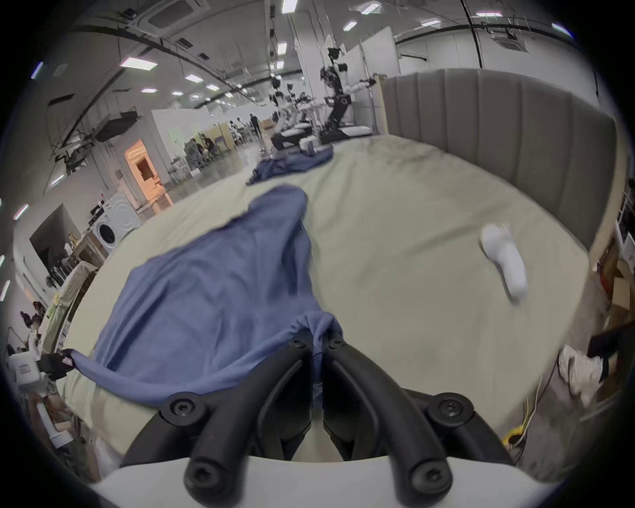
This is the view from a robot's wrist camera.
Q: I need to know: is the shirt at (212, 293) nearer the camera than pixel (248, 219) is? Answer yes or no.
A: Yes.
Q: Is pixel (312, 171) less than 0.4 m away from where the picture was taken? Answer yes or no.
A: No.
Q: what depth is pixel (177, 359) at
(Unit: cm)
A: 19.4 cm.
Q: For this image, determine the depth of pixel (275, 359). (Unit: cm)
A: 7.7 cm.
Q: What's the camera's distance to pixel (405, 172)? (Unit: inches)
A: 18.4 in.
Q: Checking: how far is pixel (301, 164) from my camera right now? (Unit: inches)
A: 25.0 in.
